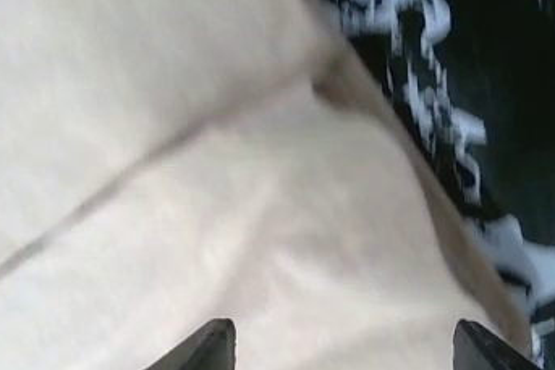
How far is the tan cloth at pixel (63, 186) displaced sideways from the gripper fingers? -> Left 3.3 inches
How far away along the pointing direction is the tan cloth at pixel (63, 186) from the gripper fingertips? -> 2.1 inches
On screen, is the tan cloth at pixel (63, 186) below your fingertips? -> No
